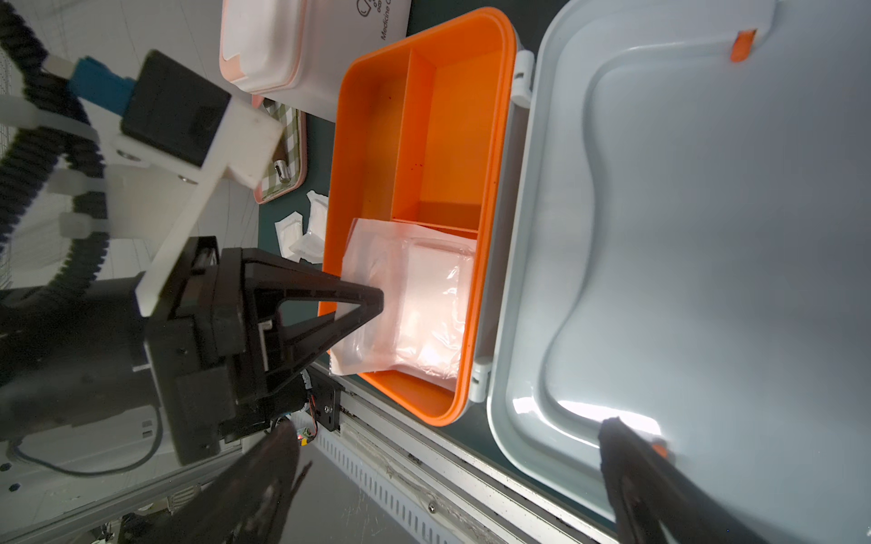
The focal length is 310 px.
Give the lateral move that would center the gripper on the lid at pixel (687, 299).
Answer:
11.2 centimetres right.
Would a 10 centimetres advance of the TCP along its approach vector fall short of the lid at pixel (687, 299)? Write 1 for yes and 0 for no.
Answer:
0
